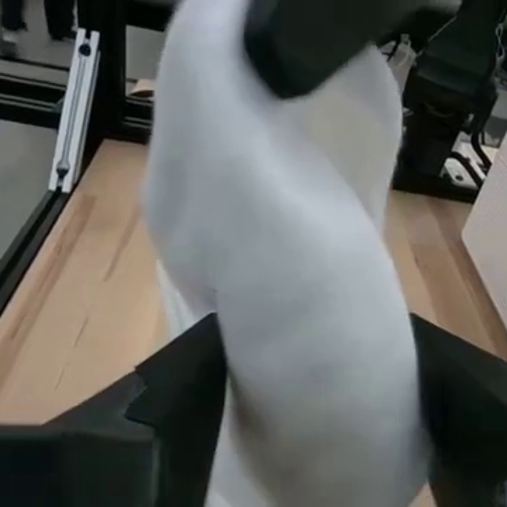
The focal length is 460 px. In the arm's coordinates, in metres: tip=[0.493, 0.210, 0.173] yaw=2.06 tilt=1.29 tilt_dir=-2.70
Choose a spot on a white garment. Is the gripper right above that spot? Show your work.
White garment: at (268, 176)
Where the gripper would land: (307, 333)
Gap right in the picture ≈ -0.017 m
Gap up in the picture ≈ -0.016 m, after correcting for the viewing angle (in raw pixels, the point is above the landing spot)
Picture right, in the arm's axes = (cos(yaw), sin(yaw)) = (cos(2.06), sin(2.06)) = (-0.470, 0.883)
Picture up, in the arm's axes = (-sin(yaw), cos(yaw)) = (-0.883, -0.470)
Move = gap right × picture right + gap up × picture up = -0.017 × (-0.470, 0.883) + (-0.016) × (-0.883, -0.470) = (0.022, -0.007) m
Goal = tip + move = (0.493, 0.210) + (0.022, -0.007) = (0.515, 0.203) m
Length of the move = √(0.022² + (-0.007)²) = 0.023 m
Lined up (within 0.02 m)? 0.023 ≥ 0.02, so no
